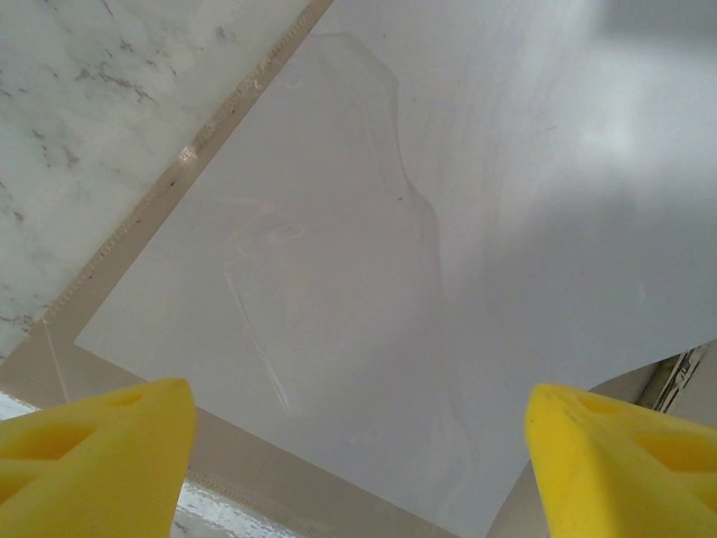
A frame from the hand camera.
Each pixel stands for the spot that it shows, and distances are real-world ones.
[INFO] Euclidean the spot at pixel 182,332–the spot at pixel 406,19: 0.15 m
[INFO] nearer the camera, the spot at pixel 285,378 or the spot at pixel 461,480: The spot at pixel 285,378
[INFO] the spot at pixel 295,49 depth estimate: 0.16 m
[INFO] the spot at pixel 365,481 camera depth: 0.19 m
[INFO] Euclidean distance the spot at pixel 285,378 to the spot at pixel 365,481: 0.06 m
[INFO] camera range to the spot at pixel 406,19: 0.17 m
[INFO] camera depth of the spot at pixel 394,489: 0.20 m
